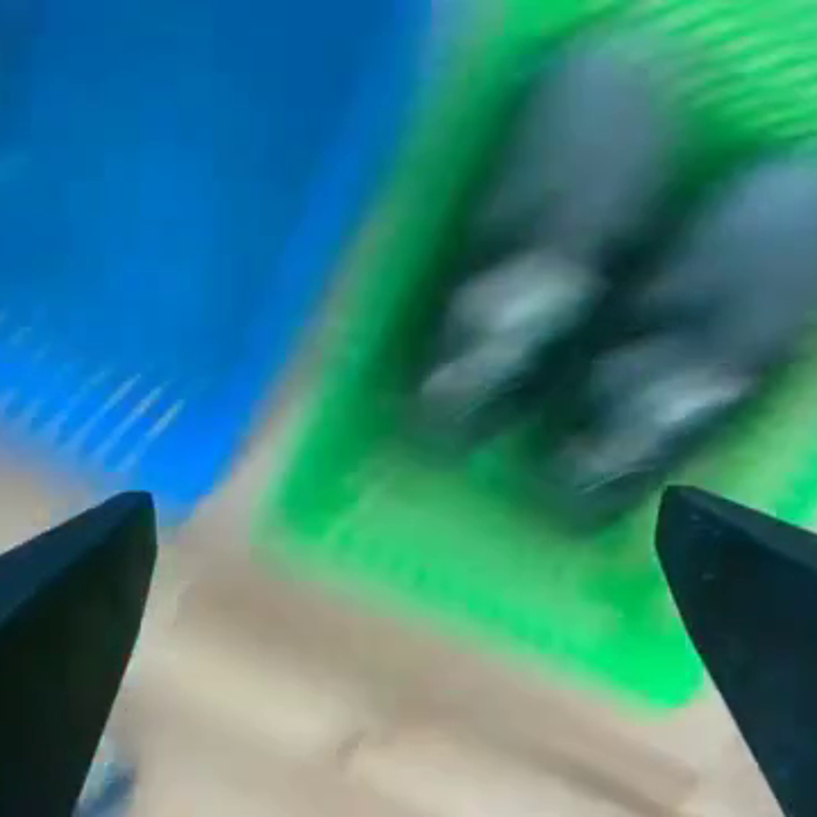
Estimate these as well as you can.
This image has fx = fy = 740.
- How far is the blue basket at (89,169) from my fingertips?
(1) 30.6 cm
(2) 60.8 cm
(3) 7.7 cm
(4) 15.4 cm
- (4) 15.4 cm
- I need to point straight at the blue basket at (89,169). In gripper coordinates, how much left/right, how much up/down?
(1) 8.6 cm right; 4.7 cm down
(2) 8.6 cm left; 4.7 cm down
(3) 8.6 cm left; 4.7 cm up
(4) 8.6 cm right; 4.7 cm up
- (3) 8.6 cm left; 4.7 cm up
